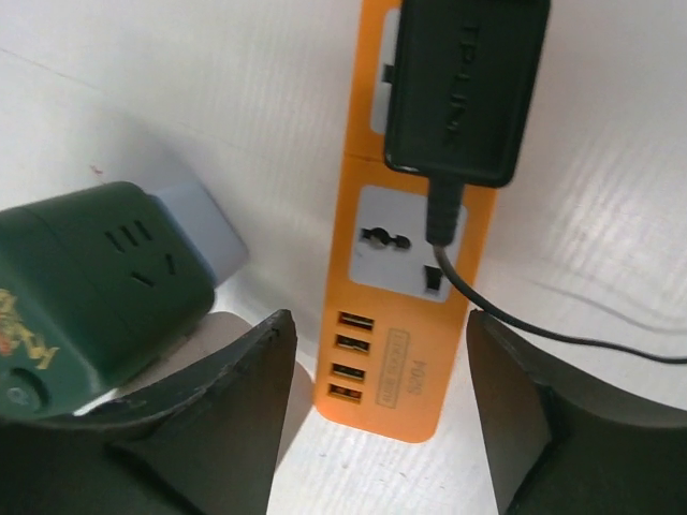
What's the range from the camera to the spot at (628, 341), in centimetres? Roughly 16.1 cm from the viewpoint.
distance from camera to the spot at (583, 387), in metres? Depth: 0.079 m.
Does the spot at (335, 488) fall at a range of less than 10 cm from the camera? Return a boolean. false
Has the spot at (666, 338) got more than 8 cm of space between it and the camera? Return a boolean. true
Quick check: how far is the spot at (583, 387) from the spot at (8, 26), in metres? It's about 0.239 m.
